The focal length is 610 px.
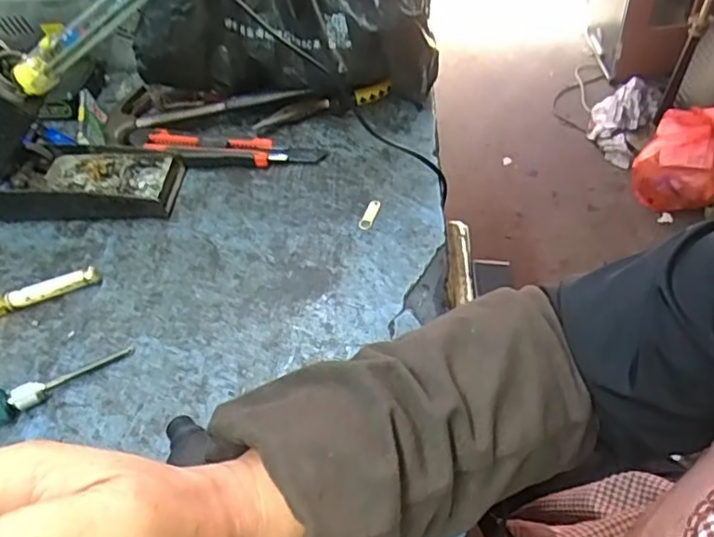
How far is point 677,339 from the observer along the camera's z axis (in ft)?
0.979

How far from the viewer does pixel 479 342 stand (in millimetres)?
345

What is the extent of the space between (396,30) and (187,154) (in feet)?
0.749

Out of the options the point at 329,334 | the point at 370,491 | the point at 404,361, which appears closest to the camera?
the point at 370,491

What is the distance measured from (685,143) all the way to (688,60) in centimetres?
34.4

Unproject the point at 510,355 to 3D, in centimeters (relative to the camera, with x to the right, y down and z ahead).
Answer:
(8.7, 4.9, 34.1)

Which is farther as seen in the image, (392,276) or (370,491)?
(392,276)

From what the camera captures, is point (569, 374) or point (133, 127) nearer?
point (569, 374)

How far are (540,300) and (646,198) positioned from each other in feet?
4.710

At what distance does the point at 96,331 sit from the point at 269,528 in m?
0.279

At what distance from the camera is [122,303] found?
49.1 cm

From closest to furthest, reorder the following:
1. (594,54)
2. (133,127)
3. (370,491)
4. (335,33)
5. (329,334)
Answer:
1. (370,491)
2. (329,334)
3. (335,33)
4. (133,127)
5. (594,54)

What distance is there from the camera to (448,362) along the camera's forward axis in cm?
33.0

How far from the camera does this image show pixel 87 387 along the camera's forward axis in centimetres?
44.2

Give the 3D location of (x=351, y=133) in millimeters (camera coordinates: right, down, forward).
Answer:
(-5, -133, 601)

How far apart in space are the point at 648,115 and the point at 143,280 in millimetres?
1815

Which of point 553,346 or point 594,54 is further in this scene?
point 594,54

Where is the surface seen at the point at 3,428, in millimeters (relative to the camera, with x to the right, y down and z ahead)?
(-243, 110, 426)

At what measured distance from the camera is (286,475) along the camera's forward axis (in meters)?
0.259

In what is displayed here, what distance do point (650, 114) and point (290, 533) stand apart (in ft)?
6.472

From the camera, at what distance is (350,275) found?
1.597 feet

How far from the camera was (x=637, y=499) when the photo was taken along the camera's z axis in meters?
0.501

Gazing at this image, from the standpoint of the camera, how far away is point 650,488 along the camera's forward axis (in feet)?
1.599
